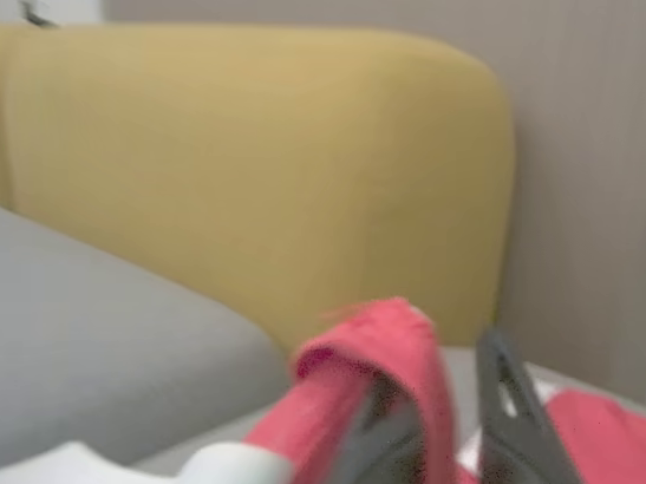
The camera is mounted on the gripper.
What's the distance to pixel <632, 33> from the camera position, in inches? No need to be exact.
26 in.
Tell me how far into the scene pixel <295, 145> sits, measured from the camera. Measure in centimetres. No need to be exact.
69 cm.
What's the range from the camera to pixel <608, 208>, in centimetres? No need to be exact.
71 cm.
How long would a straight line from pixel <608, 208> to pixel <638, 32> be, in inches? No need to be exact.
8 in.
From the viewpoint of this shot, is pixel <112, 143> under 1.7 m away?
Yes.
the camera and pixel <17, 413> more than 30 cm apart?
Yes.
